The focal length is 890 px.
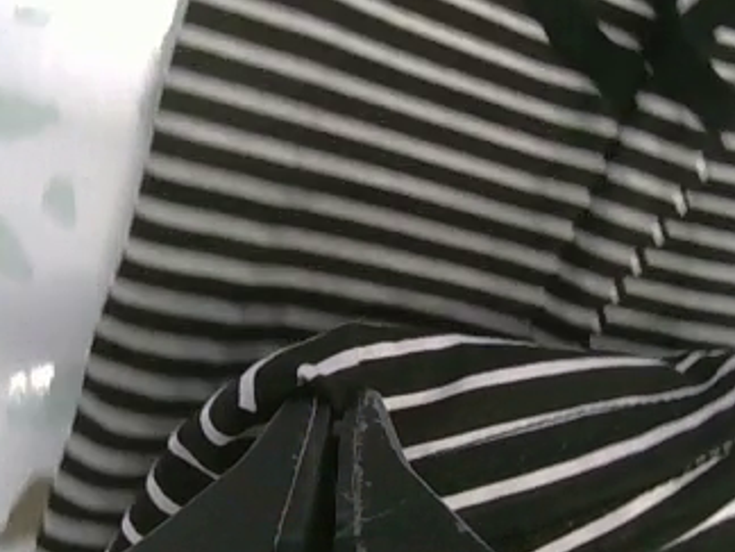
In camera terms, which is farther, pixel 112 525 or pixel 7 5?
pixel 112 525

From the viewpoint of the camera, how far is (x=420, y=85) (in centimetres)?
21.4

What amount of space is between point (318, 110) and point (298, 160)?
13 millimetres

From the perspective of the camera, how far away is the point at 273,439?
0.380 feet

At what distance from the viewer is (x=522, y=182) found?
0.756 feet

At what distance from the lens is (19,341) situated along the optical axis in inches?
7.74

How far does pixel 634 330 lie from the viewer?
0.831ft

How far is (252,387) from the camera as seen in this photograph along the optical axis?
16.8 centimetres

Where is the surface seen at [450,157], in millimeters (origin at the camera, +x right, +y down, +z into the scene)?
(21, -30, 221)

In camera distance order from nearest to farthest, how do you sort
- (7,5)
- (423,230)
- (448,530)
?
(448,530), (7,5), (423,230)

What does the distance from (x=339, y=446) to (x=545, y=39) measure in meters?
0.146

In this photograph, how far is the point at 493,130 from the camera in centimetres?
22.4

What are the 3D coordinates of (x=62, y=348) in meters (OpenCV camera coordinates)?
(-0.069, 0.016, 0.201)

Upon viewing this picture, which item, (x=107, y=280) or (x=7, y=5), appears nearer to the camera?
(x=7, y=5)

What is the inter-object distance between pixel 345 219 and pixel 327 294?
0.063 feet

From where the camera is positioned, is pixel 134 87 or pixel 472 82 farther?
pixel 472 82

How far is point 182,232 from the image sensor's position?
0.660 ft

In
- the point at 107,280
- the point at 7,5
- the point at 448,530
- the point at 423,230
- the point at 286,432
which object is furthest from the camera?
the point at 423,230

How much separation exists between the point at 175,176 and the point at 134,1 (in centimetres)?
3.8

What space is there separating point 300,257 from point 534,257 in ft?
0.218

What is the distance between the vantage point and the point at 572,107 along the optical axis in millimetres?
231

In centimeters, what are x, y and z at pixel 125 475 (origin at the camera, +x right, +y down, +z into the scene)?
(-5.6, 4.6, 20.8)

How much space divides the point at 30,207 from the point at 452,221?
0.101 meters
